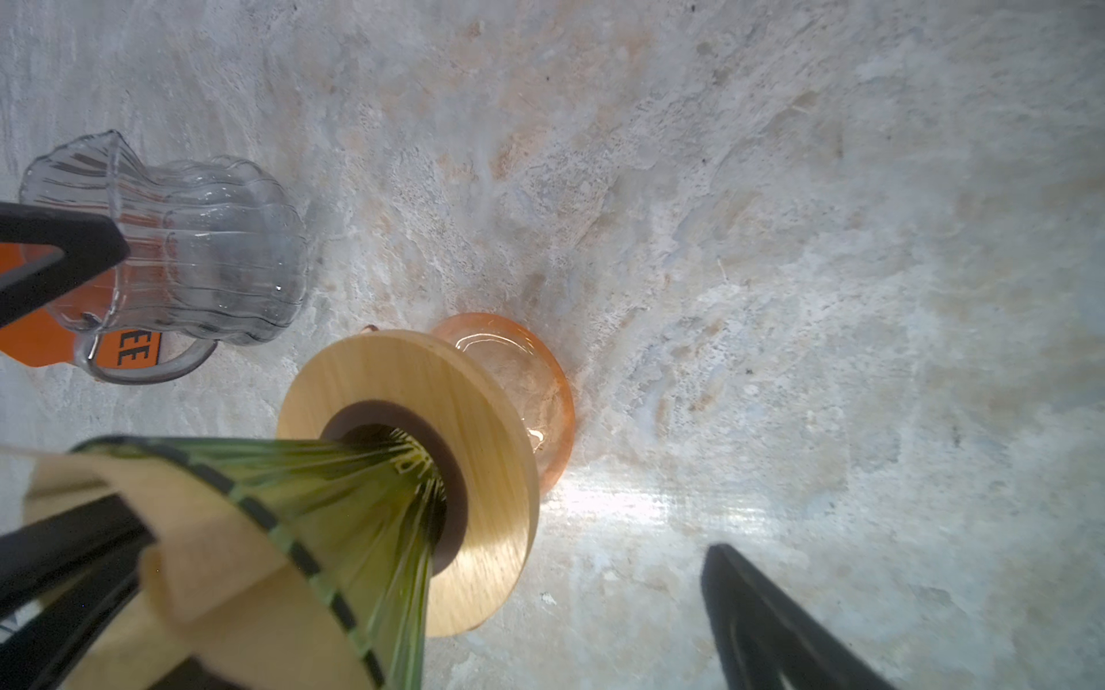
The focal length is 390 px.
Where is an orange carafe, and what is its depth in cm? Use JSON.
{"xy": [526, 382], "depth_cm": 21.5}
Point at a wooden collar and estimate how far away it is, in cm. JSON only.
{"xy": [382, 382], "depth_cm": 12.4}
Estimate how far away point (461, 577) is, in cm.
12.4
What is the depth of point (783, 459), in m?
0.180
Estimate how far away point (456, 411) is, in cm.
11.7
